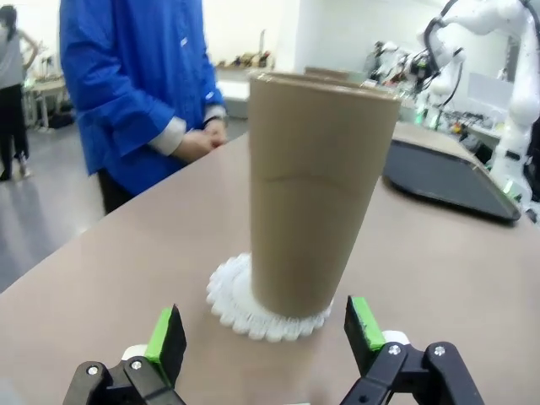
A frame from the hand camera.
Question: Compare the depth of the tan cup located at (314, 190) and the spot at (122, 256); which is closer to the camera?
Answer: I'd say the tan cup located at (314, 190).

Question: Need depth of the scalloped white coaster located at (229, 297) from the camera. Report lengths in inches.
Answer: Maybe 8.7 in.

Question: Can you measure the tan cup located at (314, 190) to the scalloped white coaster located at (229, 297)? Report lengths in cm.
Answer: Estimated: 11.8 cm.

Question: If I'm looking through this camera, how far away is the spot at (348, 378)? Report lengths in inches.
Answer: The camera is 6.6 in from the spot at (348, 378).

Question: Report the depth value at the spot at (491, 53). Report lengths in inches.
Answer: Close to 127.7 in.

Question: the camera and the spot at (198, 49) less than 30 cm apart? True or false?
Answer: false

